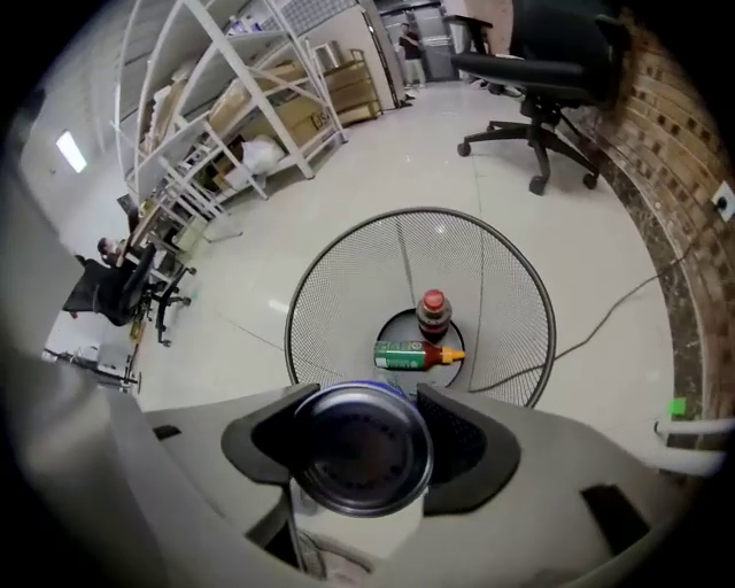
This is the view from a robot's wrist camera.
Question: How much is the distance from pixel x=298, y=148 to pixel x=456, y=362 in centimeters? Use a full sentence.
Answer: As the crow flies, pixel x=298, y=148 to pixel x=456, y=362 is 124.8 centimetres.

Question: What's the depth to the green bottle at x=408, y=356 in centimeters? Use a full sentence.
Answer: The depth of the green bottle at x=408, y=356 is 32.3 centimetres.

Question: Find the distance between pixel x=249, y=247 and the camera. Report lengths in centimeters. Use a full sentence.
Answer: The estimated depth of pixel x=249, y=247 from the camera is 84.8 centimetres.

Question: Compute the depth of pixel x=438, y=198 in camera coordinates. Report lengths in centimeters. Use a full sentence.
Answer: Pixel x=438, y=198 appears at a camera distance of 55.5 centimetres.

